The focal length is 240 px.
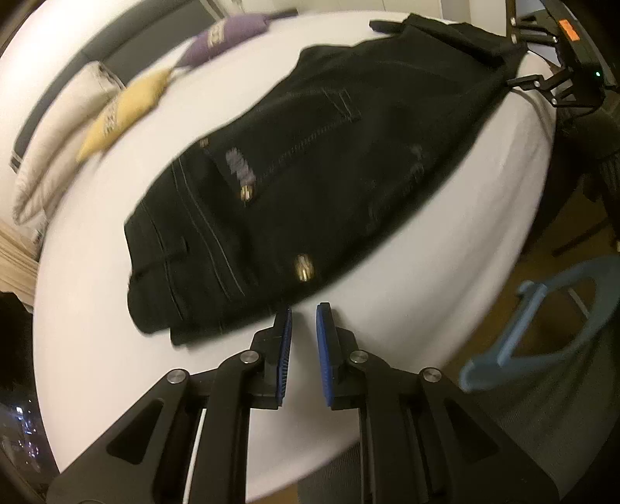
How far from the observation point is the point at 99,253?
12.09 inches

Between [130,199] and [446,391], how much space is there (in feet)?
1.48

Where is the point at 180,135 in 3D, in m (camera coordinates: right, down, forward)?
(-0.220, -0.207, 0.352)

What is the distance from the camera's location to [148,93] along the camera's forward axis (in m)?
0.53

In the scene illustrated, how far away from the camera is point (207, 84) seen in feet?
1.48

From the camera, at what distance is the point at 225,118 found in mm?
312

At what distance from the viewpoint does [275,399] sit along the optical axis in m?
0.06

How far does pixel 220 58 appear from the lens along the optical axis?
1.892 feet

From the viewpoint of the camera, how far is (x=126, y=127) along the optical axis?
0.53 meters

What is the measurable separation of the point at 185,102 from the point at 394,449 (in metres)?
0.65

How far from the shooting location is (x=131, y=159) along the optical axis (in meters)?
0.42

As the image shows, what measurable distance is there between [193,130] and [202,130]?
3.1 centimetres

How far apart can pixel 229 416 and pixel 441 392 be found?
6.1cm

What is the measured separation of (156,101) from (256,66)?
0.42 m

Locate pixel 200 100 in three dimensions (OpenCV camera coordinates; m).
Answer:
(-0.222, -0.324, 0.405)

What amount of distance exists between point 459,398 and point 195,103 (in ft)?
1.90

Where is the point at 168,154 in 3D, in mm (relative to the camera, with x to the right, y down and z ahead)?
(-228, -163, 335)

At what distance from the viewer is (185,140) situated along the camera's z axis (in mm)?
331
